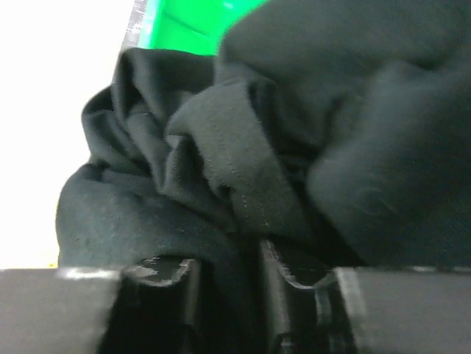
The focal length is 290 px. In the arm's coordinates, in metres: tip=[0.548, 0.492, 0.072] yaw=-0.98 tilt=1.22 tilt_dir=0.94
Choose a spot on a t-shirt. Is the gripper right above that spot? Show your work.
T-shirt: at (221, 163)
Where the gripper would land: (235, 217)
Gap right in the image ≈ 0.032 m (as if seen from straight overhead; perspective puts the point's pixel left of the landing spot)
Gap up in the image ≈ 0.015 m
Image right, in the arm's axes = (cos(yaw), sin(yaw)) = (cos(-0.98), sin(-0.98)) = (0.557, -0.830)
Image up, in the arm's axes = (-sin(yaw), cos(yaw)) = (0.830, 0.557)
Move = gap right × image right + gap up × image up = 0.032 × (0.557, -0.830) + 0.015 × (0.830, 0.557) = (0.030, -0.018) m
New position = tip + move = (0.548, 0.492) + (0.030, -0.018) = (0.578, 0.474) m
Length of the move = √(0.030² + (-0.018)²) = 0.035 m
Lined up (within 0.02 m)? 0.035 ≥ 0.02, so no
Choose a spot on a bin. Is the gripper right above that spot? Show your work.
Bin: at (192, 22)
Where the gripper would land: (235, 217)
Gap right in the image ≈ -0.061 m
Gap up in the image ≈ 0.164 m
Image right, in the arm's axes = (cos(yaw), sin(yaw)) = (cos(-0.98), sin(-0.98)) = (0.557, -0.830)
Image up, in the arm's axes = (-sin(yaw), cos(yaw)) = (0.830, 0.557)
Move = gap right × image right + gap up × image up = -0.061 × (0.557, -0.830) + 0.164 × (0.830, 0.557) = (0.102, 0.142) m
New position = tip + move = (0.548, 0.492) + (0.102, 0.142) = (0.650, 0.634) m
Length of the move = √(0.102² + 0.142²) = 0.175 m
Lined up (within 0.02 m)? 0.175 ≥ 0.02, so no
